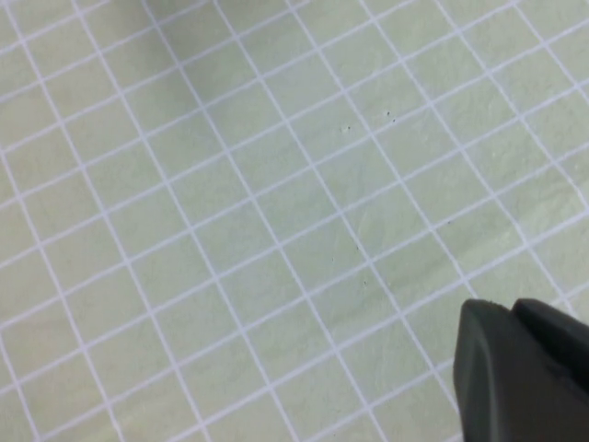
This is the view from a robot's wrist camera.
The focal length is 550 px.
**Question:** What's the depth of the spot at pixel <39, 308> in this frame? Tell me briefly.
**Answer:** About 34.9 cm from the camera.

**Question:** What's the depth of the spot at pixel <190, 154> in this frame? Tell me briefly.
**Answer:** About 36.2 cm from the camera.

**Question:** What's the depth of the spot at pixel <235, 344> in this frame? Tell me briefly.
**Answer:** About 32.6 cm from the camera.

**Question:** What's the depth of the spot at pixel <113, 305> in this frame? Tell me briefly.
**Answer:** About 34.3 cm from the camera.

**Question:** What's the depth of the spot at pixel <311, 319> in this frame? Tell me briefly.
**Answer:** About 32.4 cm from the camera.

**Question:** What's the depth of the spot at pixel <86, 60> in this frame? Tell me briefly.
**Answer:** About 39.1 cm from the camera.

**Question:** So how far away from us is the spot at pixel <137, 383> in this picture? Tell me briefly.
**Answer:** About 32.9 cm.

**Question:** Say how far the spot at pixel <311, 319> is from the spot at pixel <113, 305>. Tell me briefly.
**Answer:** The distance is about 12.3 cm.

